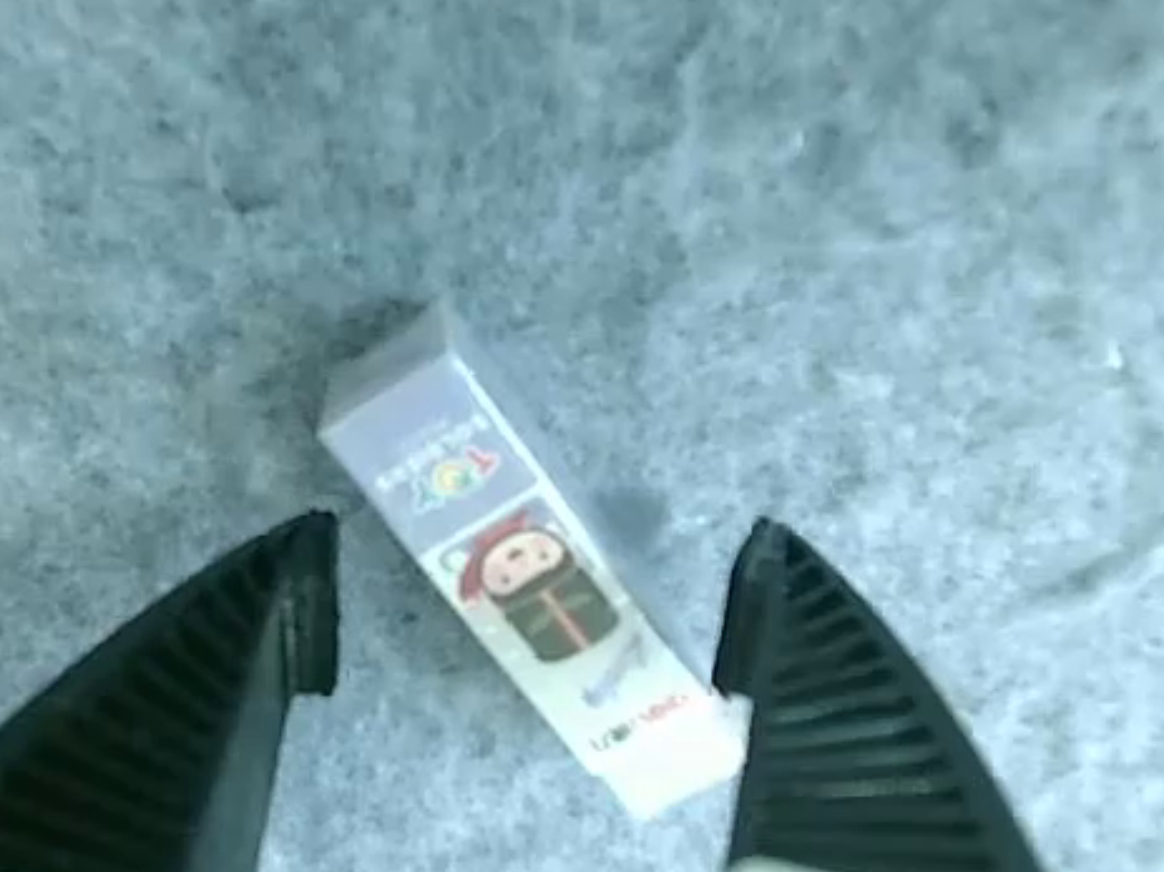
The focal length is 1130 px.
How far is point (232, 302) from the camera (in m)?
0.122
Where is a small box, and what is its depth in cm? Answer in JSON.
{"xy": [426, 423], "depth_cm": 11.0}
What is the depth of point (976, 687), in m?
0.139
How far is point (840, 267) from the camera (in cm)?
12.0
